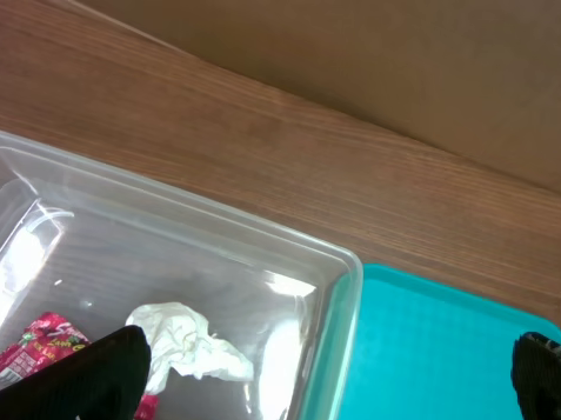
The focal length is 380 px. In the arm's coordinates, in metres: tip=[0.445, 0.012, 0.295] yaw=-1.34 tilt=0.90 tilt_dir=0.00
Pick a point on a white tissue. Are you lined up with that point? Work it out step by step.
White tissue: pixel (199, 354)
Where the gripper would land if it went straight down: (242, 368)
Gap right in the image ~ -0.038 m
Gap up in the image ~ 0.010 m
Image right, in the arm's axes = (cos(yaw), sin(yaw)) = (cos(-1.34), sin(-1.34)) = (0.229, -0.973)
Image up, in the arm's axes = (-sin(yaw), cos(yaw)) = (0.973, 0.229)
Move = gap right * image right + gap up * image up = -0.038 * (0.229, -0.973) + 0.010 * (0.973, 0.229) = (0.001, 0.039) m
Target = tip + move = (0.445, 0.012) + (0.001, 0.039) = (0.446, 0.051) m
Distance to move = sqrt(0.001**2 + 0.039**2) = 0.039 m
Lined up (within 0.02 m)? 0.039 >= 0.02, so no
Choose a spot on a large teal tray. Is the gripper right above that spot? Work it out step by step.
Large teal tray: pixel (438, 334)
Where the gripper would land if it went straight down: (242, 368)
Gap right in the image ~ 0.213 m
Gap up in the image ~ 0.039 m
Image right, in the arm's axes = (cos(yaw), sin(yaw)) = (cos(-1.34), sin(-1.34)) = (0.229, -0.973)
Image up, in the arm's axes = (-sin(yaw), cos(yaw)) = (0.973, 0.229)
Move = gap right * image right + gap up * image up = 0.213 * (0.229, -0.973) + 0.039 * (0.973, 0.229) = (0.087, -0.198) m
Target = tip + move = (0.445, 0.012) + (0.087, -0.198) = (0.532, -0.186) m
Distance to move = sqrt(0.087**2 + (-0.198)**2) = 0.216 m
Lined up (within 0.02 m)? 0.216 >= 0.02, so no
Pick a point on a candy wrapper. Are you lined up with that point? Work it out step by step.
Candy wrapper: pixel (53, 340)
Where the gripper would land if it went straight down: (242, 368)
Gap right in the image ~ -0.152 m
Gap up in the image ~ 0.018 m
Image right, in the arm's axes = (cos(yaw), sin(yaw)) = (cos(-1.34), sin(-1.34)) = (0.229, -0.973)
Image up, in the arm's axes = (-sin(yaw), cos(yaw)) = (0.973, 0.229)
Move = gap right * image right + gap up * image up = -0.152 * (0.229, -0.973) + 0.018 * (0.973, 0.229) = (-0.017, 0.152) m
Target = tip + move = (0.445, 0.012) + (-0.017, 0.152) = (0.428, 0.164) m
Distance to move = sqrt((-0.017)**2 + 0.152**2) = 0.153 m
Lined up (within 0.02 m)? 0.153 >= 0.02, so no
